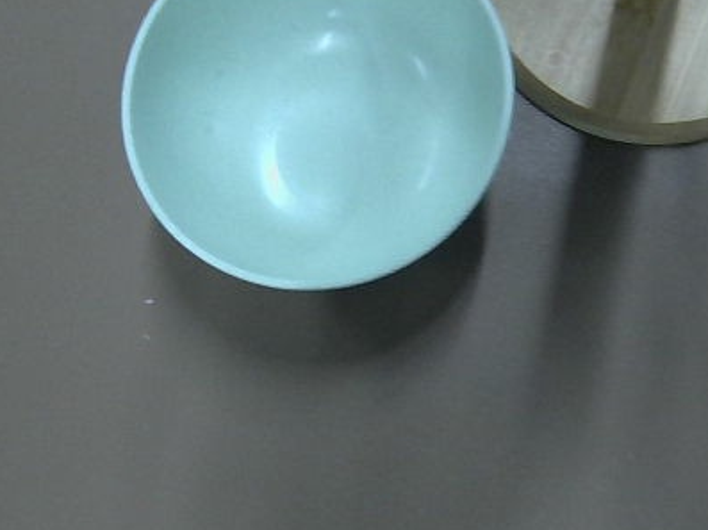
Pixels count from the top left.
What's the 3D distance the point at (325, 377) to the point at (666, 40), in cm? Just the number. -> 18.7
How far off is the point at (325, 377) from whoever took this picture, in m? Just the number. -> 0.326
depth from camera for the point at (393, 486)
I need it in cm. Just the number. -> 31.4
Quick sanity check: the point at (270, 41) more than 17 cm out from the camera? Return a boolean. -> True
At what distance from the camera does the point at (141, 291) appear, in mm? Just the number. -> 345
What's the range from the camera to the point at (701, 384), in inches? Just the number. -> 11.9
